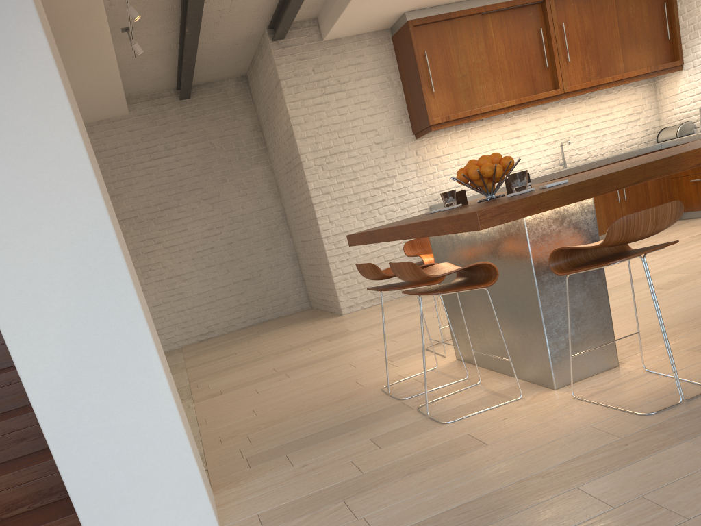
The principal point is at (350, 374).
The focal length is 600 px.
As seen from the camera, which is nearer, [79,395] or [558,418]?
[79,395]

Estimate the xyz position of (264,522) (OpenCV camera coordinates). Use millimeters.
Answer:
(-331, 570, 2300)

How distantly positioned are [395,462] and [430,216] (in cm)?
132

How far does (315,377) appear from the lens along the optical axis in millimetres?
4305

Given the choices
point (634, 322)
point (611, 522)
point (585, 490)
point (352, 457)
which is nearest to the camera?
point (611, 522)

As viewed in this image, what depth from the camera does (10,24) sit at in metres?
1.84

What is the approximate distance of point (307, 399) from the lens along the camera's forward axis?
3805 mm

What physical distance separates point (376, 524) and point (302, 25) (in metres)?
5.81

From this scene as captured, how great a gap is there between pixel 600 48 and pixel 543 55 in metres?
0.72

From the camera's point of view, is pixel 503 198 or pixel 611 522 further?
pixel 503 198

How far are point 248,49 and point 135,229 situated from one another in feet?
8.20

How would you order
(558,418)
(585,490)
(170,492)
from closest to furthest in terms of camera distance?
(585,490) → (170,492) → (558,418)

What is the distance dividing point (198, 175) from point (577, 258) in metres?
6.09

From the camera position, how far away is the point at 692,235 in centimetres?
588

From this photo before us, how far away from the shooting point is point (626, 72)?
688 cm

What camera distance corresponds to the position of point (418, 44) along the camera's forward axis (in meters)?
6.09

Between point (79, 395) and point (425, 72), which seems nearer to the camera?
point (79, 395)

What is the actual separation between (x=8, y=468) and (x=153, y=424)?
3.33 ft

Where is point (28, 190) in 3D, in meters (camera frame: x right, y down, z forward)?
(-1.04, -0.59, 1.92)

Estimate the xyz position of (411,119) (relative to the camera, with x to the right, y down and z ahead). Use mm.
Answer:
(675, -2804, 6571)

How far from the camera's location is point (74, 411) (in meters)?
2.08

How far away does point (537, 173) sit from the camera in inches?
283

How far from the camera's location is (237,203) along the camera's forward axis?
772cm
